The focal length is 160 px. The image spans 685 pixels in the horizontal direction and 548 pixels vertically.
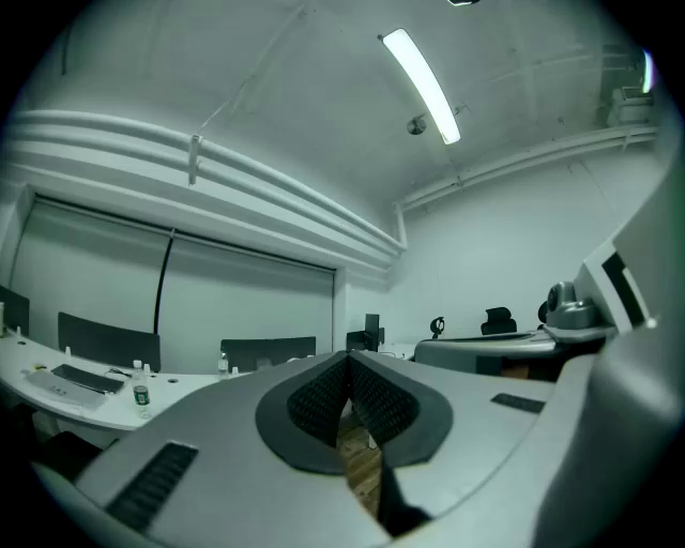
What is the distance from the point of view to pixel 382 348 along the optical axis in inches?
73.85

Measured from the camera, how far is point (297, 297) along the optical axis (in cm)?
163.5

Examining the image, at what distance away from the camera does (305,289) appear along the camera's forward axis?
1726mm

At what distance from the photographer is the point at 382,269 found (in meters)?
2.578

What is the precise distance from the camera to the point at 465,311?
1.755m

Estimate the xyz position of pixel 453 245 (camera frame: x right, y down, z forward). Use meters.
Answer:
(1.543, -0.381, 2.026)

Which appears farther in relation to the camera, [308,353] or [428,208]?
[428,208]

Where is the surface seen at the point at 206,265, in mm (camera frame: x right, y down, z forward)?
(-1121, -52, 1076)

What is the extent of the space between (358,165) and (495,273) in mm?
2319

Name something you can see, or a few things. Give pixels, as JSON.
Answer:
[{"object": "small bottle", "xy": [140, 394]}]

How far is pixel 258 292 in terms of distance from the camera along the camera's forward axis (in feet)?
4.458

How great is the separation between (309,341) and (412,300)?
162.7 cm

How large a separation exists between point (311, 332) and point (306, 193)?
1.357 m

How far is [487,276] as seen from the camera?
1642mm

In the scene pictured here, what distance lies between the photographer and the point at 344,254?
201.4cm

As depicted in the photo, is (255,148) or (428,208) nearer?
(255,148)

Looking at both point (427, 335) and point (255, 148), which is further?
point (427, 335)
